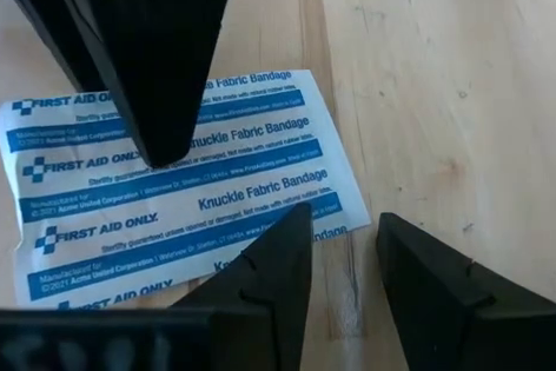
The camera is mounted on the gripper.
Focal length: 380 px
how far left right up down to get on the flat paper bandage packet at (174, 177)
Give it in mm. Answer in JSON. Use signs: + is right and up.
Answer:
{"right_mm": -48, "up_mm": 14}
